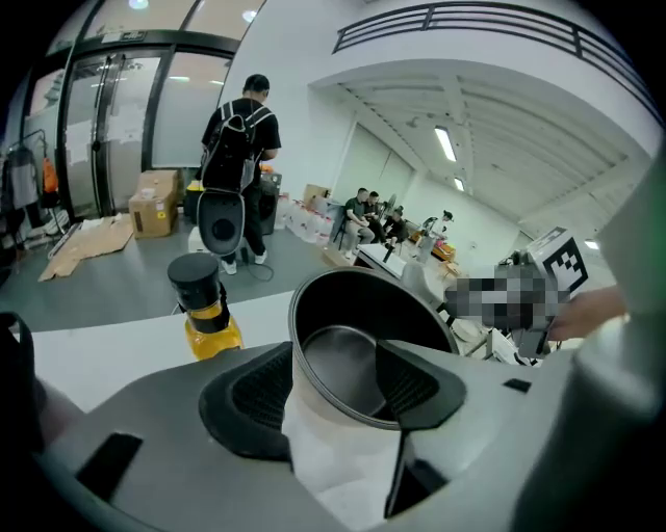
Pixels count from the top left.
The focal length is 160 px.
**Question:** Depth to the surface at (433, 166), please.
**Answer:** 417.9cm

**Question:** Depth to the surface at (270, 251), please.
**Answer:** 179.7cm

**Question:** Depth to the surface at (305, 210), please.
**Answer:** 232.0cm

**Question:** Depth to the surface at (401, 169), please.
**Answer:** 433.2cm

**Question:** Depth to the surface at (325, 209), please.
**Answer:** 272.5cm

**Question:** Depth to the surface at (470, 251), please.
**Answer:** 423.4cm

